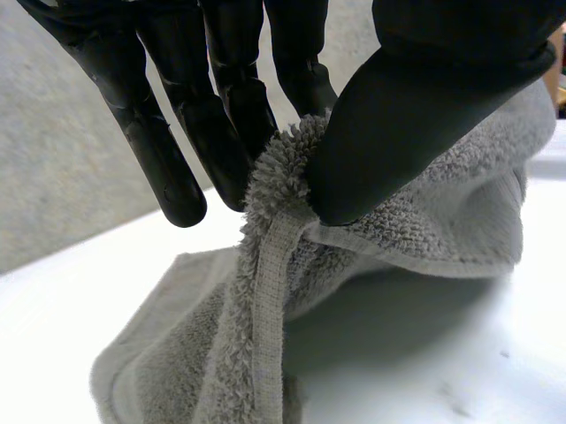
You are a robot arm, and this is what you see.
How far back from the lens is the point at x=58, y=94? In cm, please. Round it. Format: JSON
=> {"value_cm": 61}
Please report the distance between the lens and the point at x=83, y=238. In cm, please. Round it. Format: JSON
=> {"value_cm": 68}
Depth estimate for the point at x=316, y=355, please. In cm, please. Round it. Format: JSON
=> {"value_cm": 26}
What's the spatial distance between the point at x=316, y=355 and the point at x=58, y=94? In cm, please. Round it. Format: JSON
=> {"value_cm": 64}
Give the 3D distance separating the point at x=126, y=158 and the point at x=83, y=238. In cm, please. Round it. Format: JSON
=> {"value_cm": 18}
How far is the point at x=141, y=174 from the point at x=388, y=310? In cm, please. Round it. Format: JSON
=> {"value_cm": 60}
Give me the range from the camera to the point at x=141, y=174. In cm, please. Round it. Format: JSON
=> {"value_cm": 72}
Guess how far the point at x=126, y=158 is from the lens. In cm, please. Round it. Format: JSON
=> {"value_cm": 70}
